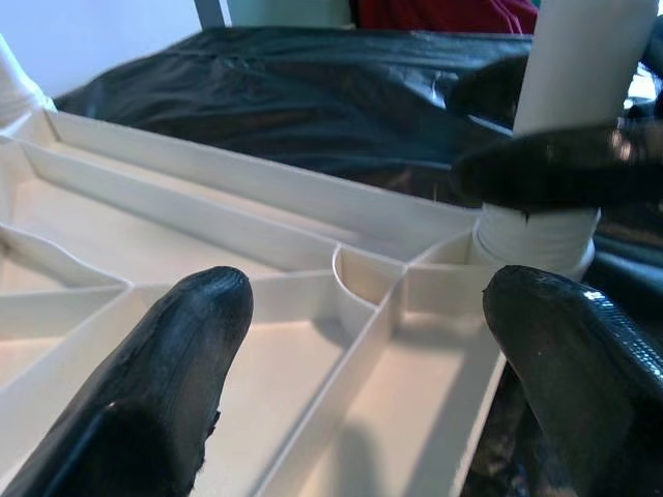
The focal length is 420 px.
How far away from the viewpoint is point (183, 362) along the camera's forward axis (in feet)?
0.215

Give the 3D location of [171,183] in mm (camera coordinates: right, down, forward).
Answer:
(-124, -51, 318)

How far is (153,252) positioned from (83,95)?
1.177 feet

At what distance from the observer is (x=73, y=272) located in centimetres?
23.4

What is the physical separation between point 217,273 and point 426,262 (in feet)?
0.368

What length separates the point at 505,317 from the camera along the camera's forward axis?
0.093 m

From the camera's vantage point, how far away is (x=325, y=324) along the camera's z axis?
0.639 ft

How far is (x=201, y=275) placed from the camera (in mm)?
89

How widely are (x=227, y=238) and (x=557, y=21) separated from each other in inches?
7.32

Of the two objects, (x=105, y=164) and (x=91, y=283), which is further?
(x=105, y=164)

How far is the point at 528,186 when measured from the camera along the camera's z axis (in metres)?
0.130

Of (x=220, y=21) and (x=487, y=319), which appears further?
(x=220, y=21)

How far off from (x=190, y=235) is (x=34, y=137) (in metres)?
0.231

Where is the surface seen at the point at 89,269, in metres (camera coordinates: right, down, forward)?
(-0.133, 0.010, 0.226)

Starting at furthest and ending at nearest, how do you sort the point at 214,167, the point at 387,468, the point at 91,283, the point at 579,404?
1. the point at 214,167
2. the point at 91,283
3. the point at 387,468
4. the point at 579,404

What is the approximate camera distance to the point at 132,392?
2.28 inches

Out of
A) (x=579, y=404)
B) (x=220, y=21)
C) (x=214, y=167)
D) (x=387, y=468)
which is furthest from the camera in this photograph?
(x=220, y=21)

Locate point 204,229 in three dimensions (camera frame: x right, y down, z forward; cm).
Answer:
(-7.8, -1.3, 25.0)

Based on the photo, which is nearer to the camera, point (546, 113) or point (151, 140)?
point (546, 113)

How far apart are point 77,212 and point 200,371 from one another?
0.276m

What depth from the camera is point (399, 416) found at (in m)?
0.154

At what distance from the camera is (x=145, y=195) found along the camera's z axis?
0.884 ft

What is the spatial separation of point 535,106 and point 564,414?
96 millimetres
